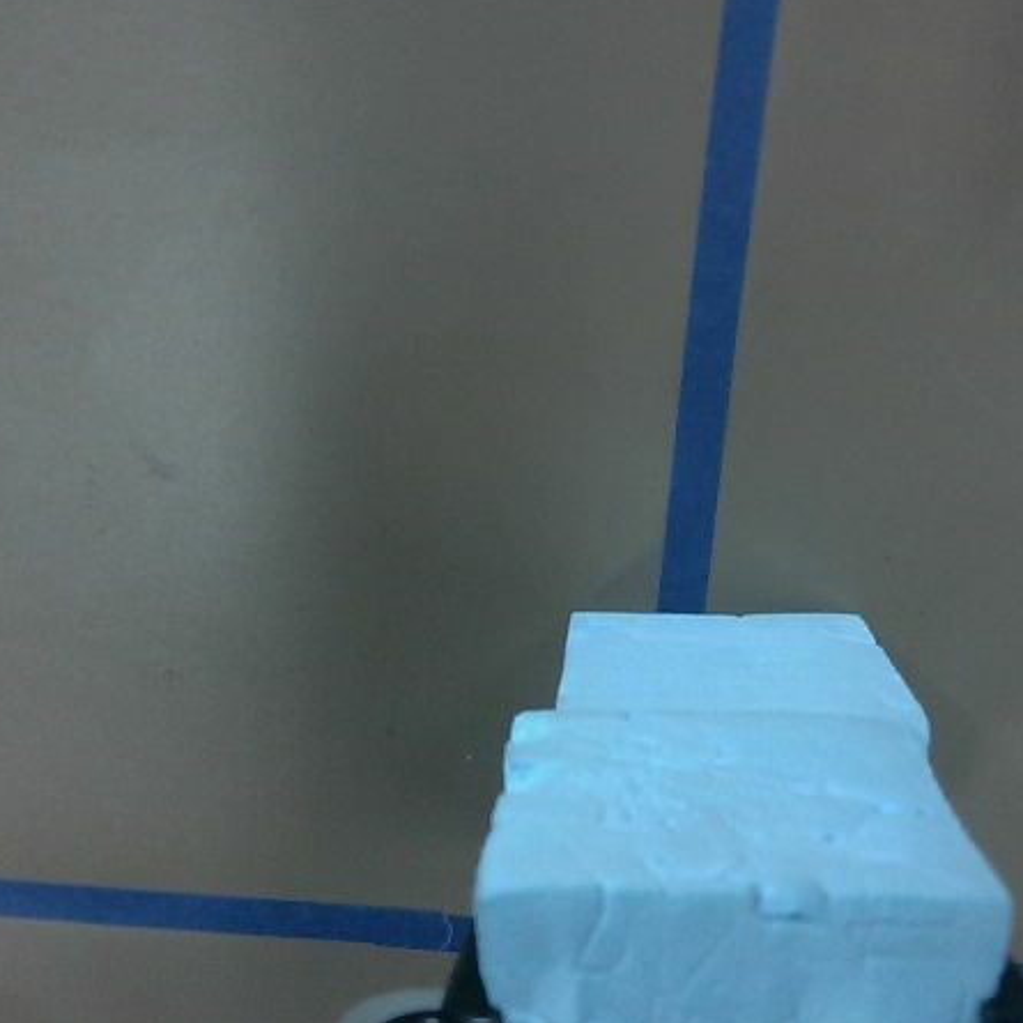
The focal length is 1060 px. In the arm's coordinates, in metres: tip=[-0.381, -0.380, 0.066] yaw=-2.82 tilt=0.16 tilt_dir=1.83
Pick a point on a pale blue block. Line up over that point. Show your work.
Pale blue block: at (741, 906)
Going straight down, the gripper lands at: (713, 923)
Error right in the picture: about 0.001 m
Error up in the picture: about 0.022 m
Picture right, in the arm's axes = (cos(yaw), sin(yaw)) = (cos(-2.82), sin(-2.82)) = (-0.949, -0.316)
Picture up, in the arm's axes = (-sin(yaw), cos(yaw)) = (0.316, -0.949)
Move = error right * picture right + error up * picture up = 0.001 * (-0.949, -0.316) + 0.022 * (0.316, -0.949) = (0.006, -0.021) m
Target = tip + move = (-0.381, -0.380) + (0.006, -0.021) = (-0.375, -0.401) m
Length of the move = sqrt(0.006^2 + (-0.021)^2) = 0.022 m
Lined up already (within 0.02 m)? 0.022 >= 0.02, so no
